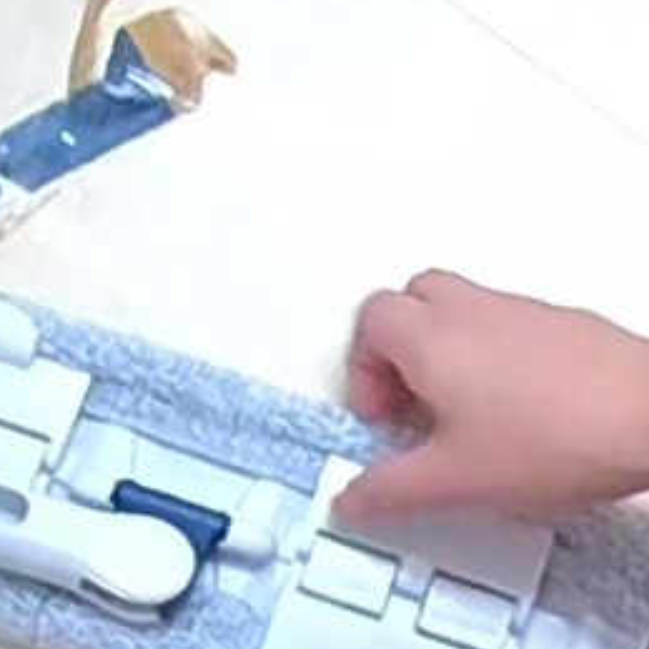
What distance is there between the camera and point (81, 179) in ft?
1.99

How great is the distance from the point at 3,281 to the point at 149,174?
0.07m

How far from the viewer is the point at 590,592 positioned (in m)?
0.55

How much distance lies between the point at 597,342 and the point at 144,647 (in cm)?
18.8

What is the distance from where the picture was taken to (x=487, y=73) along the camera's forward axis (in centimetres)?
62.4

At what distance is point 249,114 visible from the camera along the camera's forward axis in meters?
0.62

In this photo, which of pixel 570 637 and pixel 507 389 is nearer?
pixel 507 389

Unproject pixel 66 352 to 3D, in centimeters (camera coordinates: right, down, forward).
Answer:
(-9.4, 1.0, 56.7)

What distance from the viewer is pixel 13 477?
556 mm

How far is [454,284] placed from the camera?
0.54 metres

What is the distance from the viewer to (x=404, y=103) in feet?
2.04

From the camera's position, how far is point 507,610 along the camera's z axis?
54.9 cm

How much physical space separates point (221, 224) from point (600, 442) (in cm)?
20.8

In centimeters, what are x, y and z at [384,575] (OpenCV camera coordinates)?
(2.1, 8.9, 55.0)

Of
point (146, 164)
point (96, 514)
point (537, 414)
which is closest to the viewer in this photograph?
point (537, 414)

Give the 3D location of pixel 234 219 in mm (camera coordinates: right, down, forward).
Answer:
(-35, -41, 612)

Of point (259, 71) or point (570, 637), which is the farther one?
point (259, 71)

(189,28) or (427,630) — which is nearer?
(427,630)

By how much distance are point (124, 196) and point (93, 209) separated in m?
0.01

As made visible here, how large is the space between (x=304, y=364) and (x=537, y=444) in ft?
0.49

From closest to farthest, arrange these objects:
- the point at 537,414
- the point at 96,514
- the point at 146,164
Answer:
the point at 537,414
the point at 96,514
the point at 146,164

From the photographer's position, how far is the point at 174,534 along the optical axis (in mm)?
534
